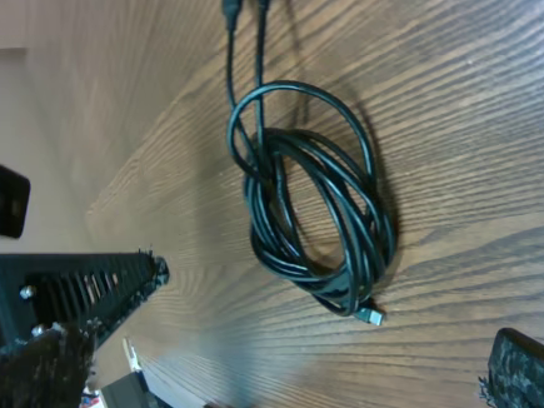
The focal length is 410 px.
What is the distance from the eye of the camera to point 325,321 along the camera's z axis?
0.292 meters

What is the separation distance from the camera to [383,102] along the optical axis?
199mm

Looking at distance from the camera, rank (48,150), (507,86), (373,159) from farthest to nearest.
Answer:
(48,150), (373,159), (507,86)

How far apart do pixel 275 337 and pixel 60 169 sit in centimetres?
77.8

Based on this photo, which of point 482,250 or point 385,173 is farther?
point 385,173

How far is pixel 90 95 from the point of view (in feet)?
1.972

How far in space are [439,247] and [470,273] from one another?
19 millimetres

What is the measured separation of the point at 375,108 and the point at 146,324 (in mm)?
655

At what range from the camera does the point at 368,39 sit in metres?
0.195

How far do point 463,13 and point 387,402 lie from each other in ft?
0.768

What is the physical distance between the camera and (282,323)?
1.137 ft

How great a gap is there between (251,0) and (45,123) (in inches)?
33.55

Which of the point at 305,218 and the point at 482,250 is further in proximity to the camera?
the point at 305,218

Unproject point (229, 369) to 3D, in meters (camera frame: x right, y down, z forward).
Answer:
(-0.049, 0.193, 0.478)

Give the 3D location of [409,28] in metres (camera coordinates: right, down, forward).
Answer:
(0.062, -0.078, 0.176)

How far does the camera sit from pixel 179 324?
0.579 meters

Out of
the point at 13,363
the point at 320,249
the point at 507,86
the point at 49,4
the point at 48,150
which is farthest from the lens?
the point at 48,150

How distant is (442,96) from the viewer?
0.568 ft

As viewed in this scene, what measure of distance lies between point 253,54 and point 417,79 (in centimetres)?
12.7

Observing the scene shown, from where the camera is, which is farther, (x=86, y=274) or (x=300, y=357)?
(x=300, y=357)

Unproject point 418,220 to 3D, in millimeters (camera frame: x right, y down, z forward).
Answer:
(75, 9, 202)

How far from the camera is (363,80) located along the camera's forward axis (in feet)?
0.672

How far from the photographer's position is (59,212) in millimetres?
921
